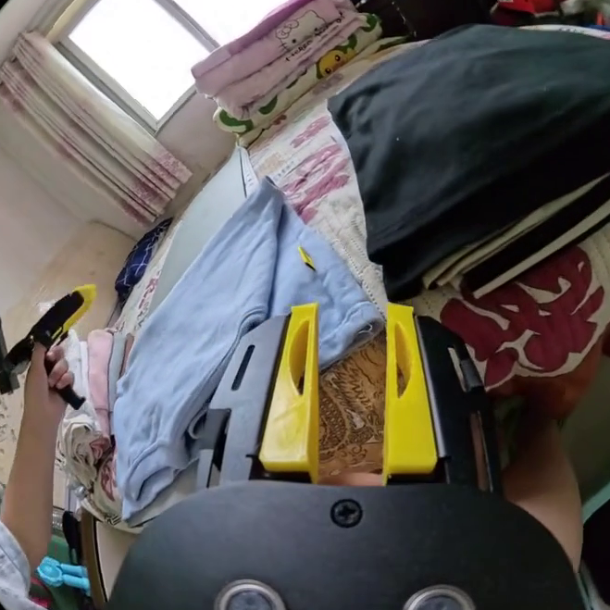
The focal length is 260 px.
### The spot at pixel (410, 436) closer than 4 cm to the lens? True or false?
false

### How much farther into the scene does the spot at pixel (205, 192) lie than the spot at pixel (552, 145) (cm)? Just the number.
121.5

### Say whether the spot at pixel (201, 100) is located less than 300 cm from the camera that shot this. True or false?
true

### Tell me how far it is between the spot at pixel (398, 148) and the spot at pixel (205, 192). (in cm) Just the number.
135.8

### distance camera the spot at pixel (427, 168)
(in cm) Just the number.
16.4

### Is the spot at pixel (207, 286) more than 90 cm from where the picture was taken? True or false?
false

